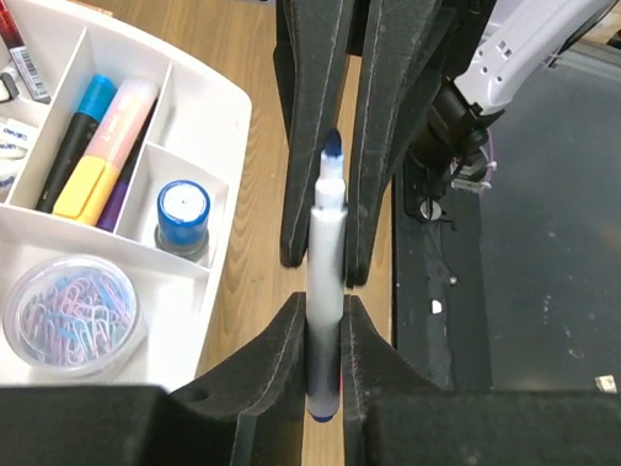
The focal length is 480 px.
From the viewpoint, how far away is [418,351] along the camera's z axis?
21.79 inches

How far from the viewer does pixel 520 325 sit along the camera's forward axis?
60.1 centimetres

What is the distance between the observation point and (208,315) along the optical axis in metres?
0.29

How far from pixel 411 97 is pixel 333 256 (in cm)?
5.9

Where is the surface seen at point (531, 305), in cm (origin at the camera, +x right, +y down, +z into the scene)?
(29.4, 9.6, 61.6)

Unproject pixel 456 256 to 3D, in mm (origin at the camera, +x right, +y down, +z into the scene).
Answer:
(191, 31, 617)

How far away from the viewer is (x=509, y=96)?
51.3cm

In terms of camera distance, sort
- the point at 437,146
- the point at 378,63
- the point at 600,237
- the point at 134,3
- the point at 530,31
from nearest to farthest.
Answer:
1. the point at 378,63
2. the point at 530,31
3. the point at 437,146
4. the point at 134,3
5. the point at 600,237

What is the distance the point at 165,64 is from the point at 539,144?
0.62 m

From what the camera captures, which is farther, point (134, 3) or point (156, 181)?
point (134, 3)

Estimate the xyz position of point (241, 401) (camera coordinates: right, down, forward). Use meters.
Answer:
(-0.010, 0.025, 0.072)

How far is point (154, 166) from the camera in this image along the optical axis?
12.14 inches

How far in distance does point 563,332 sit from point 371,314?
0.27 meters

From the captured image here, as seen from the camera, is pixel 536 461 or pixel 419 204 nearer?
pixel 536 461

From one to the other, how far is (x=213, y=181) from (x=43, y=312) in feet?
0.41

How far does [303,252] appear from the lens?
0.11 m

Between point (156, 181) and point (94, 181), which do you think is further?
point (156, 181)

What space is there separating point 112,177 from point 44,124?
0.04 m

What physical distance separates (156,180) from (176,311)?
8.5cm

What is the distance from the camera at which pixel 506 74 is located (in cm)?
48.5

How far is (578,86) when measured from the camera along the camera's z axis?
82.2 centimetres

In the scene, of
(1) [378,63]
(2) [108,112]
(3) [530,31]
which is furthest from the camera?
(3) [530,31]

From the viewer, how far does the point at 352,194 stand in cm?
10.3
